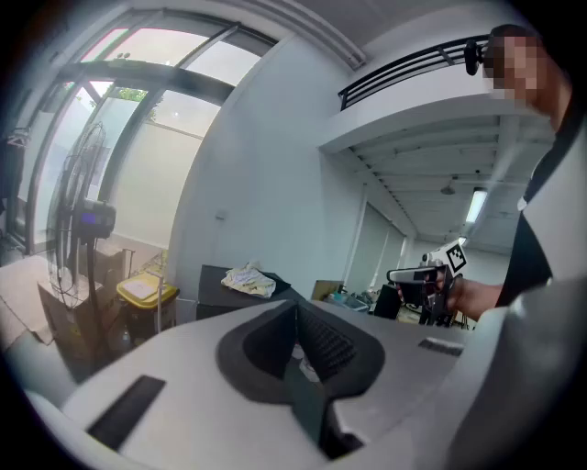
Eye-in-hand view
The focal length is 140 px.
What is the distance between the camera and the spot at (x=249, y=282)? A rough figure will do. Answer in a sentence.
Measured from the camera, the spot at (x=249, y=282) is 729 mm away.

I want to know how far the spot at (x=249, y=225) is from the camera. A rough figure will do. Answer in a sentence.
From where the picture was taken, the spot at (x=249, y=225) is about 1264 mm away.

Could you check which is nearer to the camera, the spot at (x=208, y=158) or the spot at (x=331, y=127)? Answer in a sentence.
Between the spot at (x=208, y=158) and the spot at (x=331, y=127), the lens is nearest to the spot at (x=208, y=158).

